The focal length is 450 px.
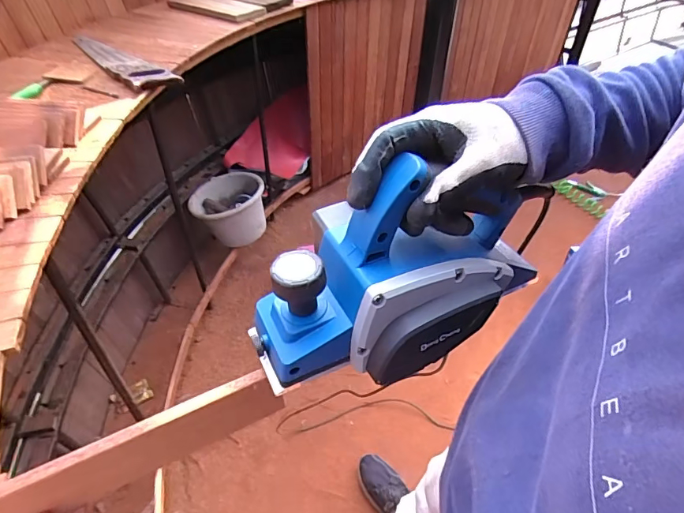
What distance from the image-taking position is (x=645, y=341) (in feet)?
0.59

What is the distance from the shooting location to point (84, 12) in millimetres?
1339

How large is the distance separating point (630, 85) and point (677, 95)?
0.04m

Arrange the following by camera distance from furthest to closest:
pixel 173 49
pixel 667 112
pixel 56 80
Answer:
1. pixel 173 49
2. pixel 56 80
3. pixel 667 112

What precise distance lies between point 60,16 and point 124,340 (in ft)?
3.12

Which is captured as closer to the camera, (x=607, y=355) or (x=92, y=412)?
(x=607, y=355)

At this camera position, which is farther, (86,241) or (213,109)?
(213,109)

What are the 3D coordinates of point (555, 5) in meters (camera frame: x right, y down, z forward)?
(1.160, -1.357, 2.366)

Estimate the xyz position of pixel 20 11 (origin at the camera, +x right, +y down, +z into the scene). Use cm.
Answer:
(-82.6, -63.2, 118.5)

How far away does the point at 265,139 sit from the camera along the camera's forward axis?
185.1cm

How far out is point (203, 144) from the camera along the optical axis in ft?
6.03

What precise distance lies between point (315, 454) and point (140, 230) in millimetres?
938

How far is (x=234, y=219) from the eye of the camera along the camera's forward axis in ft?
5.31

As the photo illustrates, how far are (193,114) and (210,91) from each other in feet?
0.45

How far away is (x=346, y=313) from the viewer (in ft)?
1.16

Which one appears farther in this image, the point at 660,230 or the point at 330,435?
the point at 330,435

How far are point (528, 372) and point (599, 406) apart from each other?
11.1 cm

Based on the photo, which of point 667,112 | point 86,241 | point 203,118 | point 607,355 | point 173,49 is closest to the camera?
point 607,355

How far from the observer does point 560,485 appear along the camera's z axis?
0.20m

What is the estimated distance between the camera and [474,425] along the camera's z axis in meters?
0.32

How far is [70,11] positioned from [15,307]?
3.700 feet

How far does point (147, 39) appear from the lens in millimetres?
1270

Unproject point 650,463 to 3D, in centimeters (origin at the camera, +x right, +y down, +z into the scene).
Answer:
(10.7, 7.2, 15.0)
